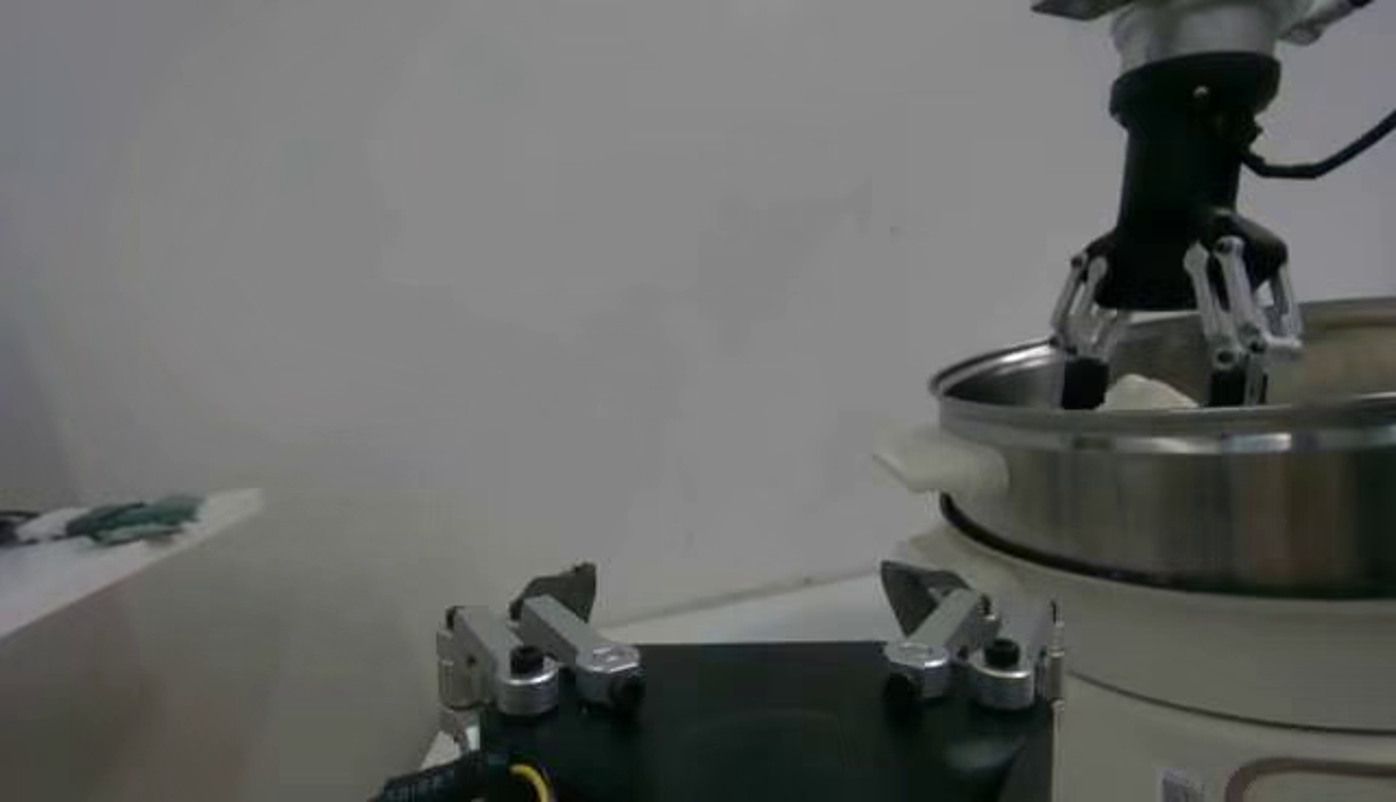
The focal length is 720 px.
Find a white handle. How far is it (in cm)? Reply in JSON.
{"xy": [939, 463], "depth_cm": 35.0}
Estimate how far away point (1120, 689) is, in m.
0.315
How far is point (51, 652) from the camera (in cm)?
69.4
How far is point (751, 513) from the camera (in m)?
0.706
